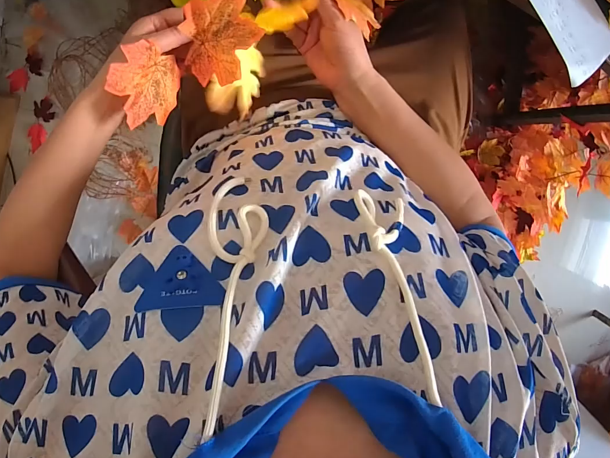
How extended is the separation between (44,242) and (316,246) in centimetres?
24.5

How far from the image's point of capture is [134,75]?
25.0cm

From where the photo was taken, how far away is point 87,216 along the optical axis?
92.9 centimetres

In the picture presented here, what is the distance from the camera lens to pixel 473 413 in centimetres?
16.6

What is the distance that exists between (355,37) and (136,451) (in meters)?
0.387

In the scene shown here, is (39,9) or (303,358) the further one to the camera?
(39,9)

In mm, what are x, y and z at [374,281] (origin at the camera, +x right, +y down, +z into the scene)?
(43, 32, 216)

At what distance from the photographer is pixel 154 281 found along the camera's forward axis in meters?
0.211

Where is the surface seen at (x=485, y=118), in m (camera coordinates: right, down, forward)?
(0.558, -0.315, 0.950)

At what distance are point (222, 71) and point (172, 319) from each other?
208 millimetres

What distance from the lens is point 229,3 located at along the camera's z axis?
0.263 m

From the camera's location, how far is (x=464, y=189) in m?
0.352

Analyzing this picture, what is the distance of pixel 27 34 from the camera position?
0.836 m

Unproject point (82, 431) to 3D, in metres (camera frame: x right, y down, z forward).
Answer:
(-0.115, 0.116, 0.147)

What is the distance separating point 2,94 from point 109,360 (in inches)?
49.92

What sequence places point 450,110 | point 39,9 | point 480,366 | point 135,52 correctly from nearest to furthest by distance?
point 480,366 → point 135,52 → point 450,110 → point 39,9

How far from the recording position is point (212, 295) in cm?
20.6

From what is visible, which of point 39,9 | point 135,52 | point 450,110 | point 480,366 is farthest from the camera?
point 39,9

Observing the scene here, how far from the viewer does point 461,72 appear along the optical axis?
50.2 centimetres

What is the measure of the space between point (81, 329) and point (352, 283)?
0.168 metres

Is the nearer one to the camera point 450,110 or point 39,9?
point 450,110

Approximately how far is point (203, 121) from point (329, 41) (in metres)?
0.188
